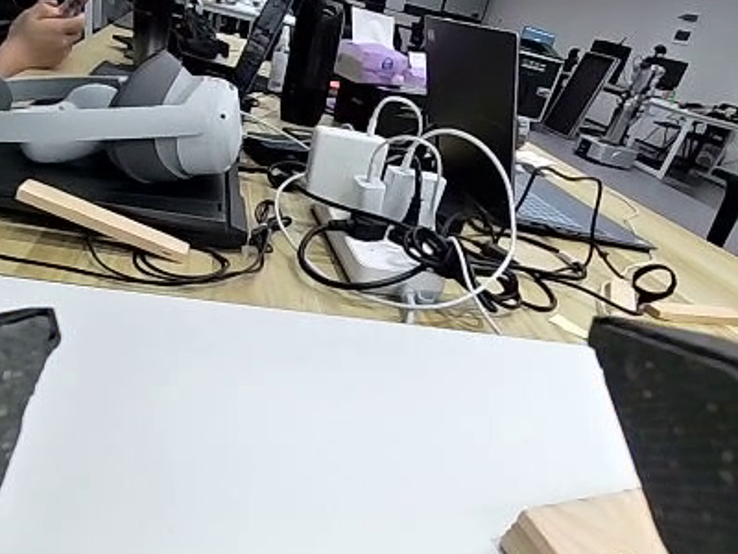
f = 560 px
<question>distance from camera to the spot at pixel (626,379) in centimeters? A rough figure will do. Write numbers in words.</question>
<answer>eight centimetres</answer>
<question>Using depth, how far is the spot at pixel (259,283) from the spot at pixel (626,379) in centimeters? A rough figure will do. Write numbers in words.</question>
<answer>forty-two centimetres</answer>
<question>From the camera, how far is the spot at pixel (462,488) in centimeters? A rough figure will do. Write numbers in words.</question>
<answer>thirty-one centimetres</answer>
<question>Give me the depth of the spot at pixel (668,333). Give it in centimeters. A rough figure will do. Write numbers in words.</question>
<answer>eight centimetres</answer>
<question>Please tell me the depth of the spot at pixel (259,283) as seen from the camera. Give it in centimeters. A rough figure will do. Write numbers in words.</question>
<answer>forty-eight centimetres</answer>
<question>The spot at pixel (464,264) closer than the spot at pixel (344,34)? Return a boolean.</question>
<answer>true</answer>
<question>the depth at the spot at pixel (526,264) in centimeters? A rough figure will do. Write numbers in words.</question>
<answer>seventy centimetres</answer>
